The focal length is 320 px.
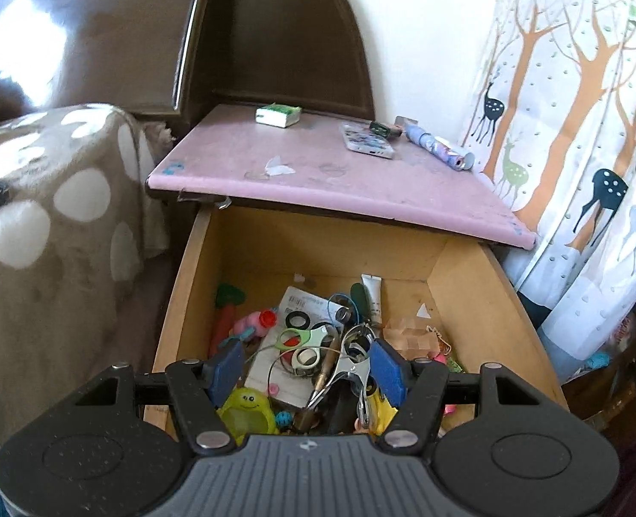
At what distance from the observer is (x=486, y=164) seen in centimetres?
48.4

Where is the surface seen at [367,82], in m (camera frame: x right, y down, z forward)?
(0.102, -0.356, 0.575)

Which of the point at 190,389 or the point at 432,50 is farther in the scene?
the point at 432,50

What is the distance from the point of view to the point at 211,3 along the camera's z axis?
360 millimetres

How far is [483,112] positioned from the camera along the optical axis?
0.486 metres

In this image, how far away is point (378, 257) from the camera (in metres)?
0.497

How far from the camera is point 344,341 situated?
327 mm

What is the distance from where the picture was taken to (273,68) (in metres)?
0.542

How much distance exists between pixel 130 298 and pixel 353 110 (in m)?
0.535

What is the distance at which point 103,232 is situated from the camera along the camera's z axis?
0.908 feet

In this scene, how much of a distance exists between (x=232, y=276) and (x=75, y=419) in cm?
42.2

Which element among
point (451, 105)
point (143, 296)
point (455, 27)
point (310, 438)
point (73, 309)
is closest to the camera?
point (310, 438)

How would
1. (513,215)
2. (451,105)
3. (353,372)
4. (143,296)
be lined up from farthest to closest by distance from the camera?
1. (451,105)
2. (513,215)
3. (143,296)
4. (353,372)

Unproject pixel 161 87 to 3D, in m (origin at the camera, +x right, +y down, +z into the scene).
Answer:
(-0.225, -0.253, 0.379)

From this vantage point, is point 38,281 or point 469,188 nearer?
point 38,281

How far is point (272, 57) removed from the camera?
52.7cm

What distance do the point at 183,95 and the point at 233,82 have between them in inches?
7.71

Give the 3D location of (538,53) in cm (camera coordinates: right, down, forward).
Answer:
(33.4, -31.1, 31.9)

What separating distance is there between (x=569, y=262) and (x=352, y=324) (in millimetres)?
341

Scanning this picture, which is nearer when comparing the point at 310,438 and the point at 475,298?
the point at 310,438

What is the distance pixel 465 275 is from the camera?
428 mm

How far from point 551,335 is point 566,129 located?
0.995 ft

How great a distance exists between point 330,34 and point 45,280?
0.599 metres
